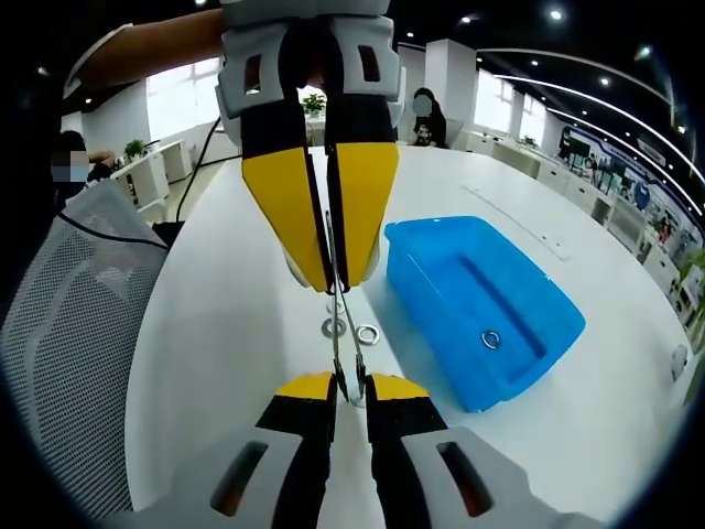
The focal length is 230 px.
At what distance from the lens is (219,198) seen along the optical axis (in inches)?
15.13

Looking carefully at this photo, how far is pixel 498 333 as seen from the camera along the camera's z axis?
0.172 metres

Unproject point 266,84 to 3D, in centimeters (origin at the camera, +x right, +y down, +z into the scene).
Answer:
(-3.3, -6.8, 6.1)

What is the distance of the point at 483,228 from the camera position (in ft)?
0.730

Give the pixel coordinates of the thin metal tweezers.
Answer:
(356, 343)

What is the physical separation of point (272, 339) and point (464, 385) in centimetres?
14.1

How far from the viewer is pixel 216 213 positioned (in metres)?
0.337

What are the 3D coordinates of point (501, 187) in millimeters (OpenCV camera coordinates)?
(398, -221, 514)

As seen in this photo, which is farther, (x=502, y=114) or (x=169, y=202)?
(x=502, y=114)

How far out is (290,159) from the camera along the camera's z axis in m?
0.063

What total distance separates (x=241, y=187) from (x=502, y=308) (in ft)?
1.615

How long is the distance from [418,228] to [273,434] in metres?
0.197

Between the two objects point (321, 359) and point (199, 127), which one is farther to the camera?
point (199, 127)

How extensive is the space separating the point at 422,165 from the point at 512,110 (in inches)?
236.95

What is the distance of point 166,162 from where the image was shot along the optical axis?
8.817 feet

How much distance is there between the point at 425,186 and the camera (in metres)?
0.444

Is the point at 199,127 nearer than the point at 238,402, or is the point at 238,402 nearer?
the point at 238,402

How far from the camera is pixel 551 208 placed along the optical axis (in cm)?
45.8
